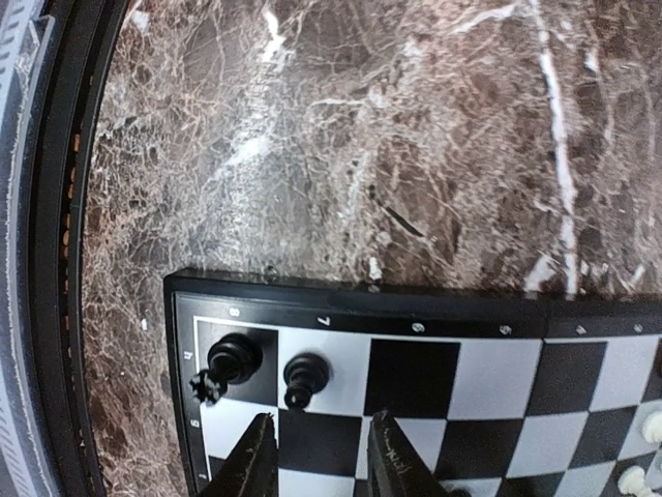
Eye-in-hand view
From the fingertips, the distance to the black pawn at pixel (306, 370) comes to 22 millimetres.
